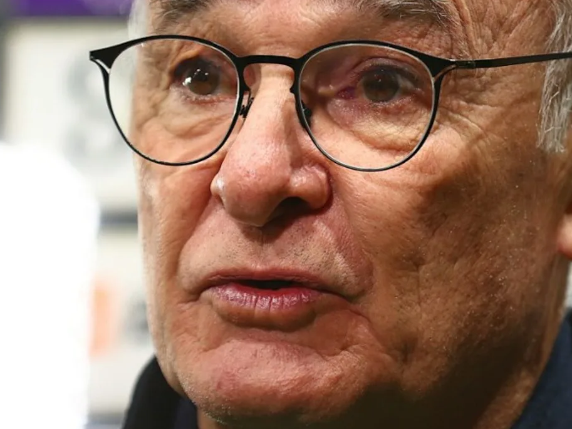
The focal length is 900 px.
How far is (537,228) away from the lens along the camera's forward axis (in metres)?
1.10

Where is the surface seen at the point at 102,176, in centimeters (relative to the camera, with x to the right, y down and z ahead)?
(-53, -11, 262)

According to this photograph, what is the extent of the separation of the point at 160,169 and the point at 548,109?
1.59 feet

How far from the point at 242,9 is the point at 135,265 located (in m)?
1.66

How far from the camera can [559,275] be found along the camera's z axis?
1.19 m

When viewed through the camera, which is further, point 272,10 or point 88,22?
point 88,22

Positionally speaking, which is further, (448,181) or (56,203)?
(56,203)

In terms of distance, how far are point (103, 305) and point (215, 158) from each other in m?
1.62

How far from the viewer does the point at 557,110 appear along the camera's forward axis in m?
1.10

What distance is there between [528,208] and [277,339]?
0.35m

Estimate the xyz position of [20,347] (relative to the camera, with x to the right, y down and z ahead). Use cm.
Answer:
(-68, 34, 233)

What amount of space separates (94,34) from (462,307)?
1887 millimetres

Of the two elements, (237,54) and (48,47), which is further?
(48,47)

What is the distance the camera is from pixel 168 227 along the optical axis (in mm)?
1098

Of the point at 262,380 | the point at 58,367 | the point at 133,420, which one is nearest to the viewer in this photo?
the point at 262,380

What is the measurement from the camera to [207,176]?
1063 millimetres

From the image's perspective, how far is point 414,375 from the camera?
1.03 metres

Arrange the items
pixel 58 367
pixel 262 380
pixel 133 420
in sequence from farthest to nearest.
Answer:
pixel 58 367
pixel 133 420
pixel 262 380

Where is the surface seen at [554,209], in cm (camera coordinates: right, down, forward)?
(34, -1, 113)

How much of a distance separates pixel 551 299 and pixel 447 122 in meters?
0.32

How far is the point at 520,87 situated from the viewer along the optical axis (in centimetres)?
106

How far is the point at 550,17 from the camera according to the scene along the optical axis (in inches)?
42.6

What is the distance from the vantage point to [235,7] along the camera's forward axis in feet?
3.39
